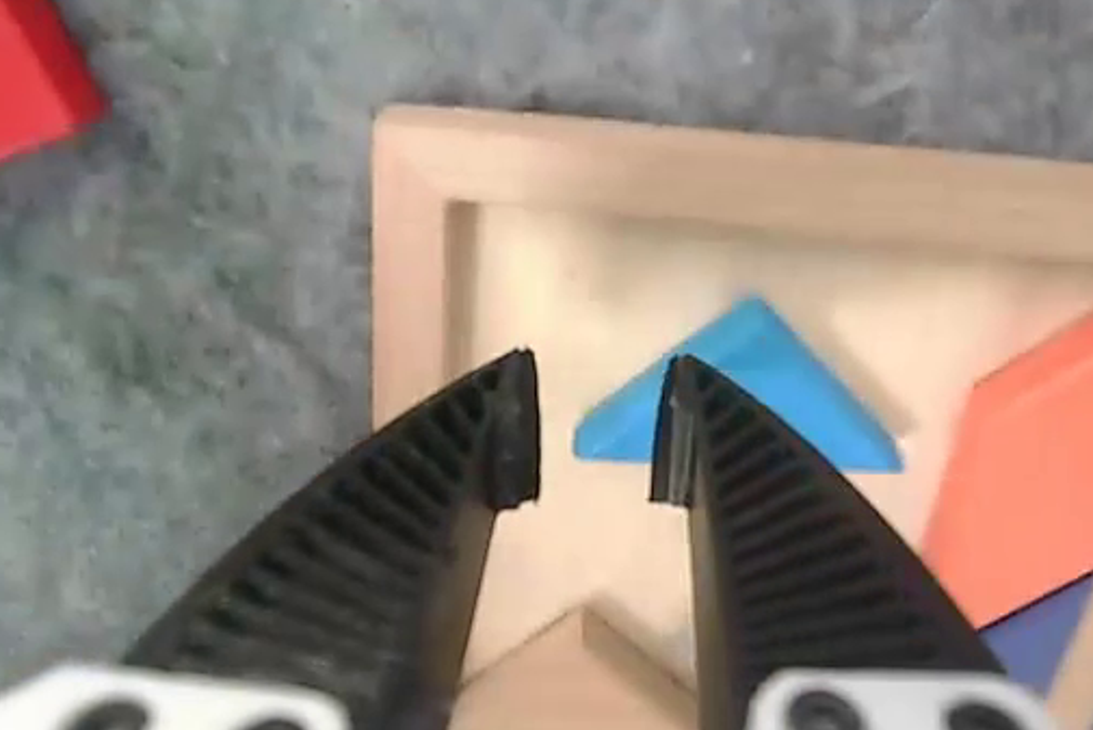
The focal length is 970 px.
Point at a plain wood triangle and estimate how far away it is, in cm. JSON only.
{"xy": [576, 685], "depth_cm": 16.5}
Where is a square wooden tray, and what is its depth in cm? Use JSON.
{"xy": [585, 241], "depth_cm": 13.4}
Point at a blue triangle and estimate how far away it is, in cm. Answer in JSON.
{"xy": [749, 341], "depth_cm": 13.3}
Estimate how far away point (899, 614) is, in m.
0.087
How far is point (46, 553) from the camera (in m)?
0.161
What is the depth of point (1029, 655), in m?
0.157
